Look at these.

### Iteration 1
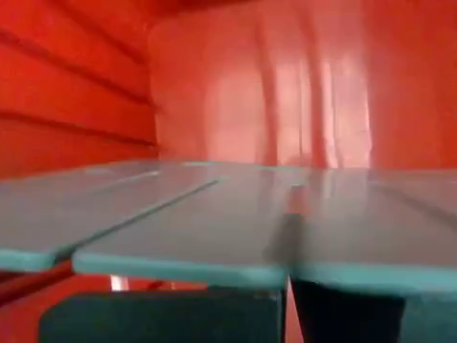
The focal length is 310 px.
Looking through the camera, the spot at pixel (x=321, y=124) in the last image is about twenty-three centimetres away.

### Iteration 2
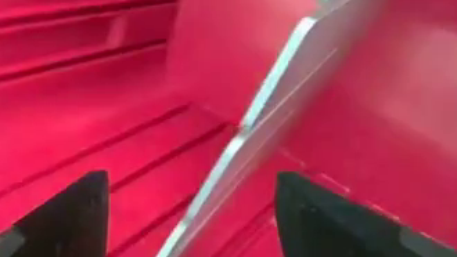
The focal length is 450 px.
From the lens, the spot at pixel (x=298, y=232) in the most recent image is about ten centimetres away.
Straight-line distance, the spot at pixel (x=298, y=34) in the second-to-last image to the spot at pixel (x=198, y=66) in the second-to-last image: eight centimetres.
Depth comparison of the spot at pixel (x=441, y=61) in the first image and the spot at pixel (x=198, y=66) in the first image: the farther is the spot at pixel (x=198, y=66) in the first image.
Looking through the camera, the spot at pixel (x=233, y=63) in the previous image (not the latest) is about twenty-four centimetres away.
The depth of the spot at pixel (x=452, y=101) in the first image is twenty centimetres.
